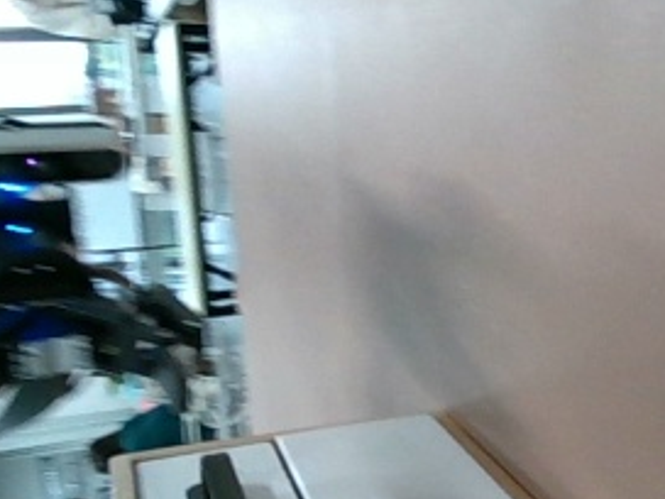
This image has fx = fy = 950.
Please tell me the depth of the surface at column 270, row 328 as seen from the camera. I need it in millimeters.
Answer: 1302 mm
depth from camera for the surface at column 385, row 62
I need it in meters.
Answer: 0.666 m
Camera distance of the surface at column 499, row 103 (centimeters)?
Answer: 47.9 cm
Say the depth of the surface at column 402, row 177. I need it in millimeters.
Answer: 651 mm
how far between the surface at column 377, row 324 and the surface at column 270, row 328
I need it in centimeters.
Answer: 56.6 cm
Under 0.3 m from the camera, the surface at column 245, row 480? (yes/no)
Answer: no
